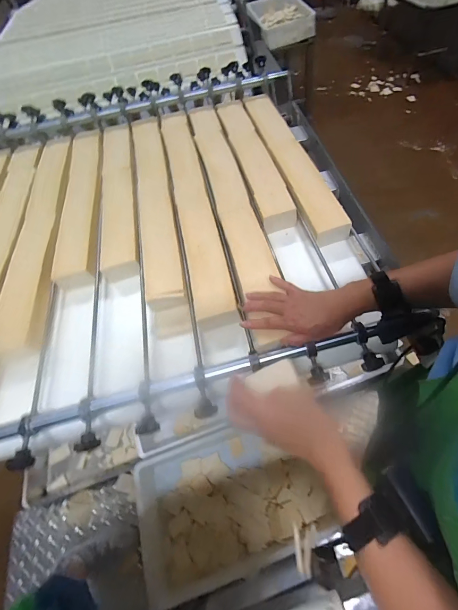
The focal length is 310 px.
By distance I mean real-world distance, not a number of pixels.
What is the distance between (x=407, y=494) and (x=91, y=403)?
465mm

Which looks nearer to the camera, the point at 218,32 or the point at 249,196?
the point at 249,196

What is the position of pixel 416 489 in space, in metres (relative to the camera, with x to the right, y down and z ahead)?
(0.205, 0.196, 0.335)

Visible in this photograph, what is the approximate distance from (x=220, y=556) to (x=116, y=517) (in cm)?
46.7

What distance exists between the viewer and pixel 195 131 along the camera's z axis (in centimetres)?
88.4

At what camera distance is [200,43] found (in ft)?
4.359

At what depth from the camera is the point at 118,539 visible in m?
1.236

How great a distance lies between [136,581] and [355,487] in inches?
47.72

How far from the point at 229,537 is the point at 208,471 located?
22.3 centimetres

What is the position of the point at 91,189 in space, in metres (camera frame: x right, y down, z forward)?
(-0.352, -0.314, 0.832)

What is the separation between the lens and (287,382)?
17.88 inches

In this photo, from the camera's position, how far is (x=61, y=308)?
702 millimetres

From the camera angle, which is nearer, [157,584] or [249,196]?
[249,196]

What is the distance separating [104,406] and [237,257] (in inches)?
13.68

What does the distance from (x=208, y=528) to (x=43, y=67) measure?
2032 millimetres

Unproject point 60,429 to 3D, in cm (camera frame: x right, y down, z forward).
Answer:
(-26.7, 19.5, 56.4)

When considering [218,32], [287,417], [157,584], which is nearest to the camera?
[287,417]

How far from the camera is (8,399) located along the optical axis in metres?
0.661

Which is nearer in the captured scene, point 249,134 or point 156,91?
point 249,134

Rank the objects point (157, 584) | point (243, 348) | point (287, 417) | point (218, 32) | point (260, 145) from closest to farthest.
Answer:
point (287, 417)
point (243, 348)
point (260, 145)
point (157, 584)
point (218, 32)

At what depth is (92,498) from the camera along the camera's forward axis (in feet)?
4.495

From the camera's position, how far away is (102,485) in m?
1.386

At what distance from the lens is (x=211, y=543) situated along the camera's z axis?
111.9 cm
